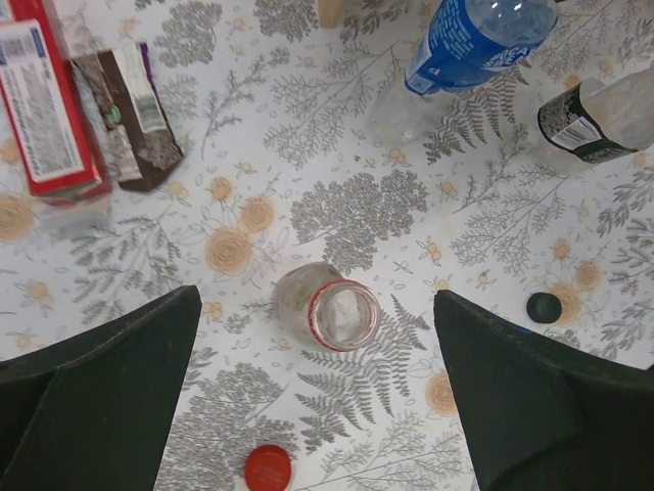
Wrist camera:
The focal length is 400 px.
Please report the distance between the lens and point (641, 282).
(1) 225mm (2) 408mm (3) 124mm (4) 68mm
(2) 408mm
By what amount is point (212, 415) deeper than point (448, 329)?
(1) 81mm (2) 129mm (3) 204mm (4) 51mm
(3) 204mm
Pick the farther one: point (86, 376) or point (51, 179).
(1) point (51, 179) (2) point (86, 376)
(1) point (51, 179)
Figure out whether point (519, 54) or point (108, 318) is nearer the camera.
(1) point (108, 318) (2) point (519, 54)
(2) point (519, 54)
